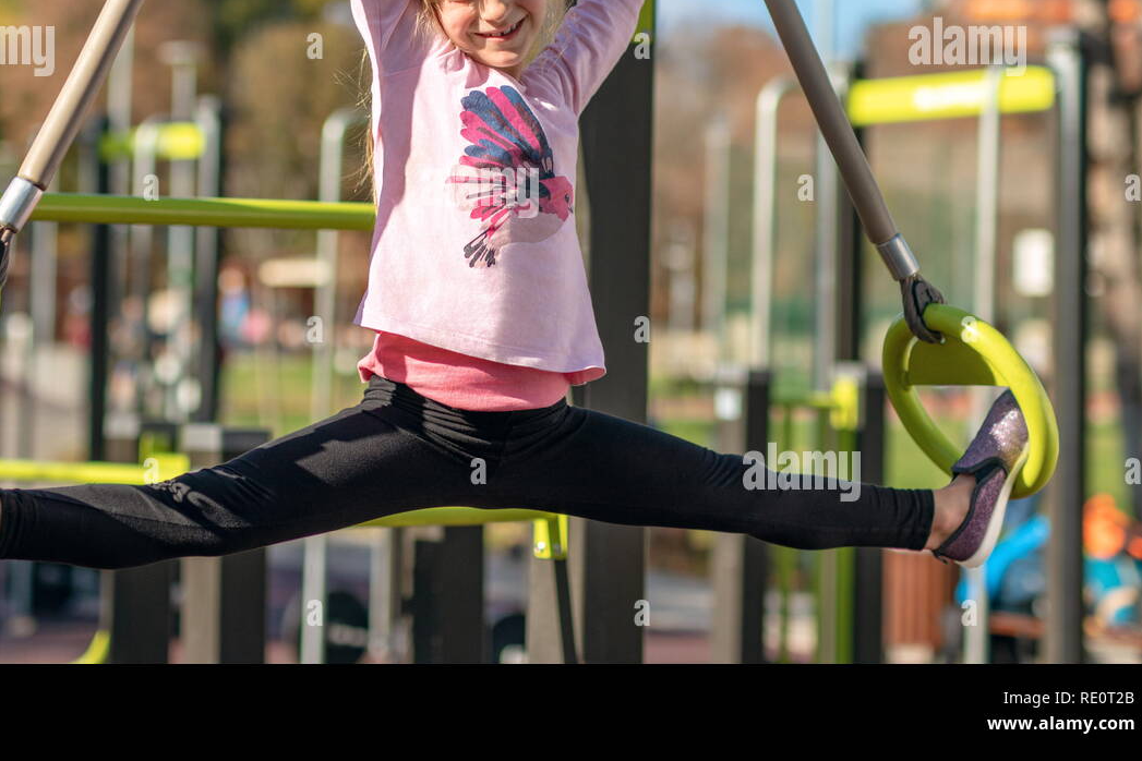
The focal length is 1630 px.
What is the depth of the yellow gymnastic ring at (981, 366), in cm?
211.5
